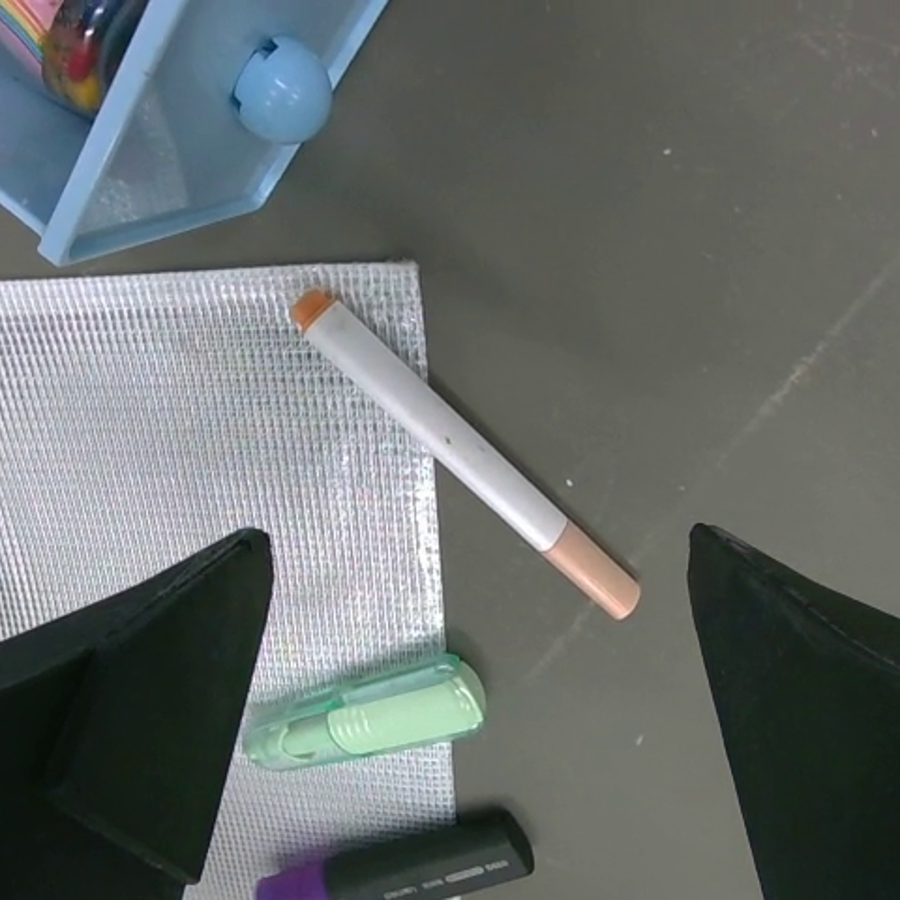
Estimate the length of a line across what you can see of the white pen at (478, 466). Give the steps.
Real span ≈ 12.3 cm
Edge pixels: (300, 298), (630, 609)
Apparent span = √((630 - 300)² + (609 - 298)²) = 453 px
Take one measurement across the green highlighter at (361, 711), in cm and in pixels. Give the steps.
Real span ≈ 2.5 cm
Edge pixels: (353, 683), (374, 755)
Apparent span = √((374 - 353)² + (755 - 683)²) = 75 px
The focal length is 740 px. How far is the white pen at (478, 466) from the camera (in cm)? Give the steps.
Depth = focal length · real span / apparent span = 740 · 12.3 / 453 = 20.1 cm
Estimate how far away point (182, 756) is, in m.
0.107
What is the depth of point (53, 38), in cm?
13.2
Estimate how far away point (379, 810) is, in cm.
26.2
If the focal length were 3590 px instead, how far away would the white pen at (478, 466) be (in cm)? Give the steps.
Depth = focal length · real span / apparent span = 3590 · 12.3 / 453 = 97.5 cm
